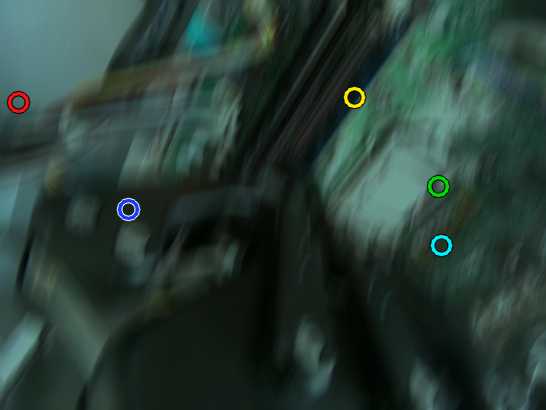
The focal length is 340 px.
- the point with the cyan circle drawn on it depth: 0.213m
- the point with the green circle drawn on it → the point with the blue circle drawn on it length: 0.165m
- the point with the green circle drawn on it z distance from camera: 0.186m
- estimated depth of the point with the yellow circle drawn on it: 0.152m
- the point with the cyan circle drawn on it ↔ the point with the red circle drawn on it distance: 0.262m
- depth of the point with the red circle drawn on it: 0.184m
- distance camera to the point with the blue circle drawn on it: 0.082m
